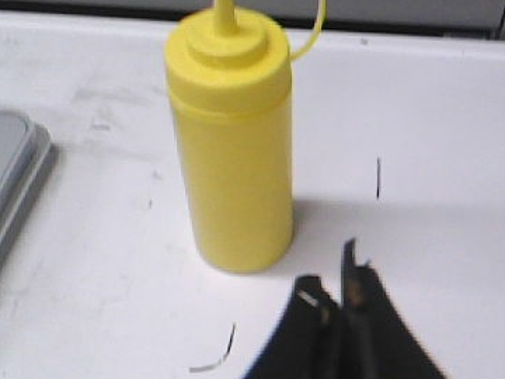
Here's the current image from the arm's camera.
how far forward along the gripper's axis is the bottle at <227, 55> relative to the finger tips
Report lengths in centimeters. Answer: 20.6cm
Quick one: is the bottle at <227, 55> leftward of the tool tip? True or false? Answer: true
